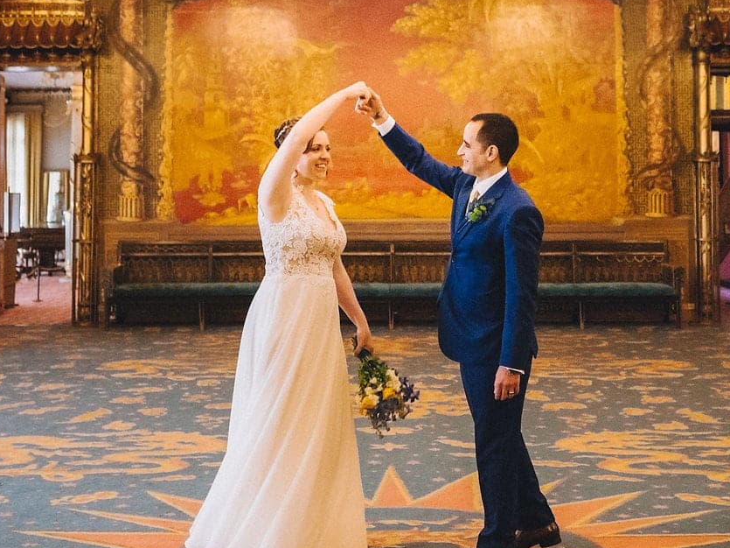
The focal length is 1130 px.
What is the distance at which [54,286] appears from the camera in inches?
763

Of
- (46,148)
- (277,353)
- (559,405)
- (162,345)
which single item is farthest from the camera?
(46,148)

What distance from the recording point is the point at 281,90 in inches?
497

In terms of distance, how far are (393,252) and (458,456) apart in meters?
6.59

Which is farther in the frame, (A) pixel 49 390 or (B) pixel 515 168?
(B) pixel 515 168

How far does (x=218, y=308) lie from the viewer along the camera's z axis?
12475 mm

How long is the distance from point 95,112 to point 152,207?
1232 mm

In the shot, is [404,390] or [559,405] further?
[559,405]

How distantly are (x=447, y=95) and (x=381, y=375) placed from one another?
8.77 meters

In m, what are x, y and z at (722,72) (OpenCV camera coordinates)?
(4.05, -2.28, 12.57)

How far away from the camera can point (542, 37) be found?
12.5m

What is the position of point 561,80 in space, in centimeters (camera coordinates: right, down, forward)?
(221, -217, 1253)

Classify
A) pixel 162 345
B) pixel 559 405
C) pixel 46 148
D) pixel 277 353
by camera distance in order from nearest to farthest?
pixel 277 353
pixel 559 405
pixel 162 345
pixel 46 148

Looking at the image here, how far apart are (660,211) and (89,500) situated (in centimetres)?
873

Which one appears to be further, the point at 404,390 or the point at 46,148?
the point at 46,148

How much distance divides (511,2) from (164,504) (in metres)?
8.77

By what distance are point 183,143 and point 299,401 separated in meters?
9.09

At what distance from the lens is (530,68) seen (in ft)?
41.1

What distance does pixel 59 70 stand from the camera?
514 inches

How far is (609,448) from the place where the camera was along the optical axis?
6238 mm

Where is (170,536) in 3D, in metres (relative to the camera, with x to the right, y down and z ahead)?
(-0.77, 1.03, 4.67)

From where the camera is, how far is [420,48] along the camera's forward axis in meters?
12.6

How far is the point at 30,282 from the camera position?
66.5ft
